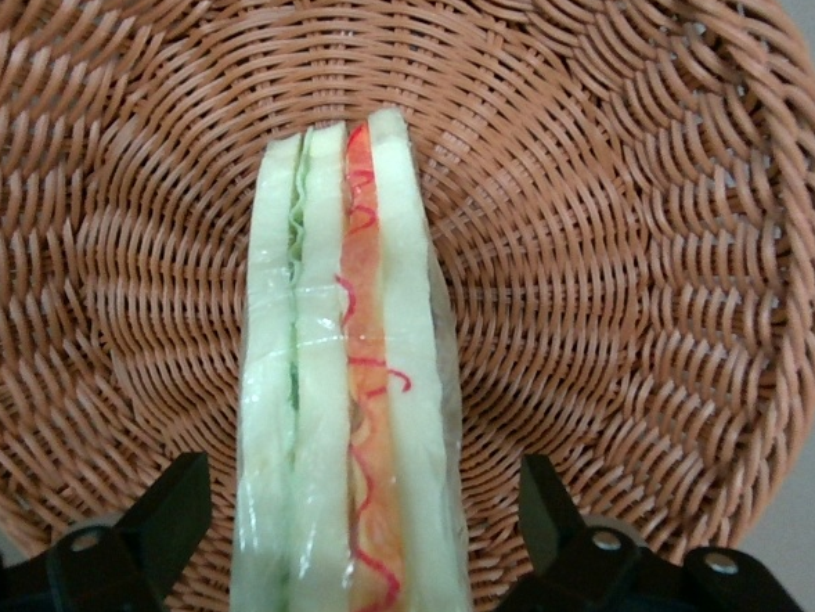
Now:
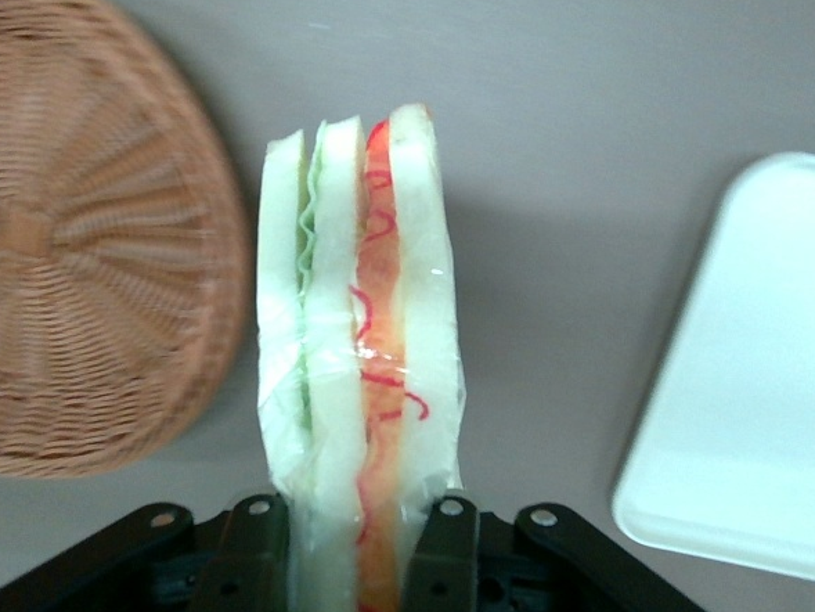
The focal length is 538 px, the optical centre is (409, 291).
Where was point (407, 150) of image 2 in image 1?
moved
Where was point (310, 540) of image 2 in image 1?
moved
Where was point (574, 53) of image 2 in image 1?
out of view
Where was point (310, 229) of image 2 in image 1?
moved
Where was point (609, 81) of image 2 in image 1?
out of view
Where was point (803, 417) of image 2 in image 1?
out of view
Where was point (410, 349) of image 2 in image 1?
moved
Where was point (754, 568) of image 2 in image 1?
out of view
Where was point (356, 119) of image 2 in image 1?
moved
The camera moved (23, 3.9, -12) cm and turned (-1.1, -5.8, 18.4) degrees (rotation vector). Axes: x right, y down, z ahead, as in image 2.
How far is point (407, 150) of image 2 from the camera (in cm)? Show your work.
Same point in image 1: it moved, so can't triangulate
Depth ≈ 14.1 cm
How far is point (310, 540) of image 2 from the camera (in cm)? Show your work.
Same point in image 1: it moved, so can't triangulate
Depth ≈ 11.0 cm
